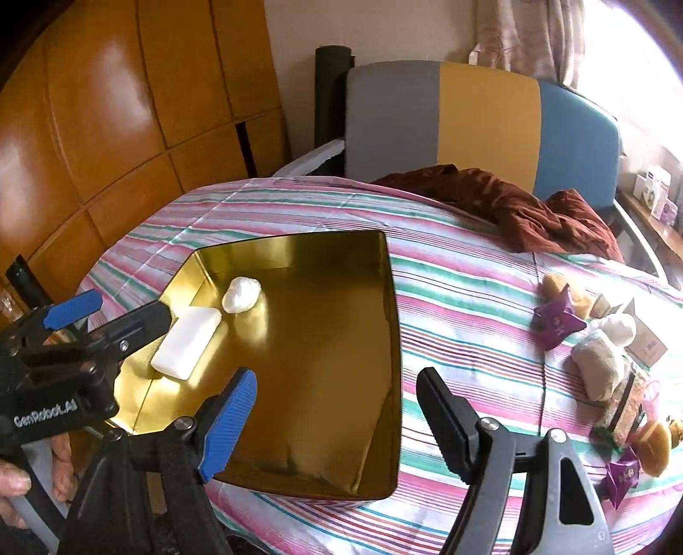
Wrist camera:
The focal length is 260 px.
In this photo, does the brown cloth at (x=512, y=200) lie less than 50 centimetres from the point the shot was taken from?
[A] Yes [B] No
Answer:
A
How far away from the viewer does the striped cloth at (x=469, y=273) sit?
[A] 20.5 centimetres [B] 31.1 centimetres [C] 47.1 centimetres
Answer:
B
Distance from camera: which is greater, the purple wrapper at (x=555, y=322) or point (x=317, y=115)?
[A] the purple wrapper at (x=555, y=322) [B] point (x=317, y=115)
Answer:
B
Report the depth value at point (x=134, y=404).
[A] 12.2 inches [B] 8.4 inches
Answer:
B
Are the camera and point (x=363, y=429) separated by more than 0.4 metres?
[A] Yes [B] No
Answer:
B
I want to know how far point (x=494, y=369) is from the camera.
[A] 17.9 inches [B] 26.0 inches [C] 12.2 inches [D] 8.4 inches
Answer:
D
